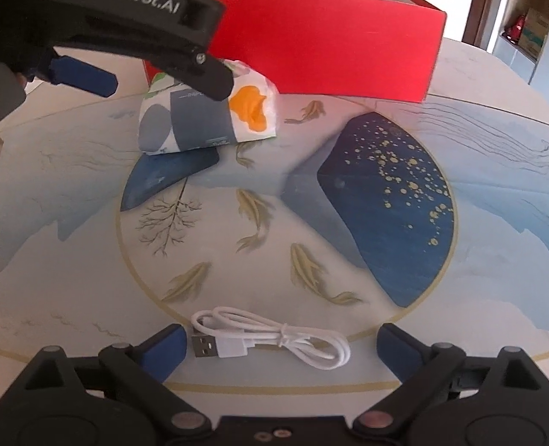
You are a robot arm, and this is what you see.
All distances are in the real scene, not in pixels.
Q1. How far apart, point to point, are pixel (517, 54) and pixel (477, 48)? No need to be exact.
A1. 238cm

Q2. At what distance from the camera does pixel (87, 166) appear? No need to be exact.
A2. 25cm

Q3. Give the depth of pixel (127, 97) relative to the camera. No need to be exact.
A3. 32cm

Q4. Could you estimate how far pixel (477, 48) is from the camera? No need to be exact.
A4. 47cm

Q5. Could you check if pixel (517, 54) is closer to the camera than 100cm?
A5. no

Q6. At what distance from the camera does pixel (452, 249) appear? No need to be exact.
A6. 19cm

